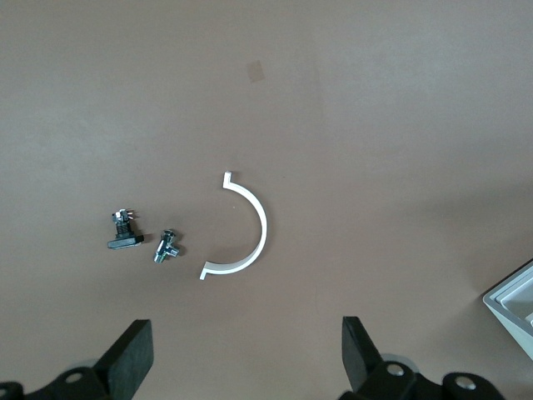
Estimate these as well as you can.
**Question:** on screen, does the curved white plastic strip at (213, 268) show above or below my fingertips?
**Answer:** above

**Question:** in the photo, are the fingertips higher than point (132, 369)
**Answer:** yep

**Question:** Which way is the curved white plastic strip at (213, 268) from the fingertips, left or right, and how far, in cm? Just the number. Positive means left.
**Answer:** 9

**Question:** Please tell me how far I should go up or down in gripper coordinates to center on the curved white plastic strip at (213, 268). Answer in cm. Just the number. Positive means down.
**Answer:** 9

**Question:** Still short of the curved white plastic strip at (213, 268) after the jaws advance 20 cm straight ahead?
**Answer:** yep

